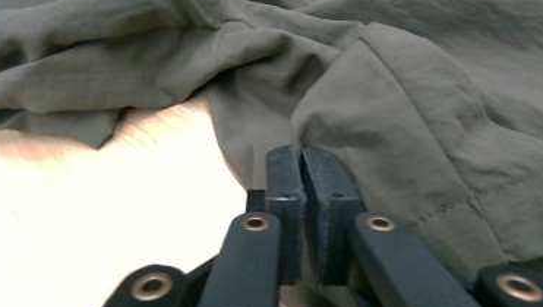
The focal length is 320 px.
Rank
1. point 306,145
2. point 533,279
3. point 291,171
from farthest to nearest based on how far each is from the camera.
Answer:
point 306,145 > point 291,171 > point 533,279

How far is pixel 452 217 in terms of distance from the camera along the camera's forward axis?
92 millimetres

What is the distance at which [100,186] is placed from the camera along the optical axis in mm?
173

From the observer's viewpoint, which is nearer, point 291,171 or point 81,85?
point 291,171

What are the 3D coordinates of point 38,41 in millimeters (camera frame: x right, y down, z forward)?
(-116, -56, 157)

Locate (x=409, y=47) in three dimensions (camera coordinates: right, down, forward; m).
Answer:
(0.051, -0.039, 0.117)

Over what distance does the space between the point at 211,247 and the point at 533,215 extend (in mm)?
120

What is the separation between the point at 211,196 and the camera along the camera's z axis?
16.3 centimetres

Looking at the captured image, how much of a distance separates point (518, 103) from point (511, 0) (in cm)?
6.1

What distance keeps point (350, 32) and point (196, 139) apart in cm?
10.3

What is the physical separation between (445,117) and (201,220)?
115 mm

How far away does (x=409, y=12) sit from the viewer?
0.17 meters

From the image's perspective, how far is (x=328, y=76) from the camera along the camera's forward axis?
132mm

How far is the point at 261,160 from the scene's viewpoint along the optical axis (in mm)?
156

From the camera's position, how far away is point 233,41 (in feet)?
0.56

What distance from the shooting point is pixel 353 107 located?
0.11 metres

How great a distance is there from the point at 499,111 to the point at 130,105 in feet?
0.62

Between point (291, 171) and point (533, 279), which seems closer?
point (533, 279)

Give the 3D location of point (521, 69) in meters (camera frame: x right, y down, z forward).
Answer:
(0.128, -0.043, 0.161)

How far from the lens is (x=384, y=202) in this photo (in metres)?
0.10

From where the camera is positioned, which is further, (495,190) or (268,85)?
(268,85)

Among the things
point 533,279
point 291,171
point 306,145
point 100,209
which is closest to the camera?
point 533,279

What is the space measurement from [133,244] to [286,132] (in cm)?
9.3
